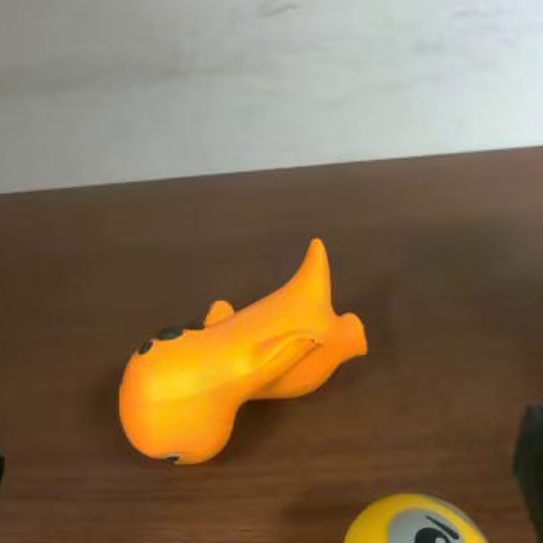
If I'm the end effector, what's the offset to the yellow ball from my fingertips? 5.1 cm right, 10.3 cm down, 6.1 cm forward.
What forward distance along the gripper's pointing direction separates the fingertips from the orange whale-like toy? 15.8 cm.
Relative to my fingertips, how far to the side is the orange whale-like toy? 0.2 cm right.
